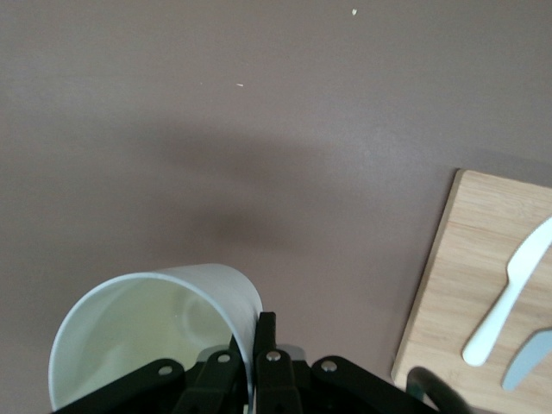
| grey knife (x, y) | x=528, y=361 |
